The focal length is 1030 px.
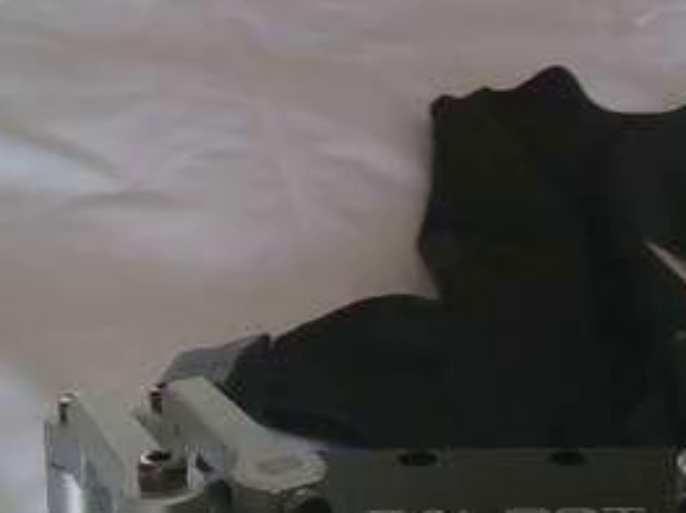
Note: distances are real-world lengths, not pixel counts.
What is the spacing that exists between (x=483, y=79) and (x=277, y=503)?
1.870ft

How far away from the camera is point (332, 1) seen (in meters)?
0.802

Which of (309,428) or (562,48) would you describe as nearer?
(309,428)

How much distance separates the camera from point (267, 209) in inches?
18.18

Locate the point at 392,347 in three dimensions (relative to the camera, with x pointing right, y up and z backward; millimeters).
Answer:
(17, -29, -344)

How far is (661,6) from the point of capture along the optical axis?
0.899 meters

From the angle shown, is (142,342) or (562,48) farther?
(562,48)

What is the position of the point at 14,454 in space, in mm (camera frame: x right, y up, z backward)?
(-93, -55, -308)

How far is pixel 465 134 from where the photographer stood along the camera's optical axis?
53.8cm

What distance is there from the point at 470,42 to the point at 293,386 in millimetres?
491

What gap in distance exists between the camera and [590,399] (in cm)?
34.8

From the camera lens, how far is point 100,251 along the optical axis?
0.423 metres

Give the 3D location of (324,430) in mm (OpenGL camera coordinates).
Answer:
(-5, -50, -310)

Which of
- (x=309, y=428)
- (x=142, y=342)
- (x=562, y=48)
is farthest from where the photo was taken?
(x=562, y=48)

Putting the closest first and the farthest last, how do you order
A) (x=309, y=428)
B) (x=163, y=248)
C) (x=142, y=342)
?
(x=309, y=428), (x=142, y=342), (x=163, y=248)

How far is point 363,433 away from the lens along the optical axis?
30.7 cm

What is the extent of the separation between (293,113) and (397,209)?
0.103 metres

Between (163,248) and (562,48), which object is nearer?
(163,248)

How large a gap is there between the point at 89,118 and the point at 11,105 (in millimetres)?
45

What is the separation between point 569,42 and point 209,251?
1.503 feet

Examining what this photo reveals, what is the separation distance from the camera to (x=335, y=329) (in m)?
0.347

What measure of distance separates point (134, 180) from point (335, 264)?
0.359 ft

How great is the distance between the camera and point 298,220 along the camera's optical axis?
0.458 metres
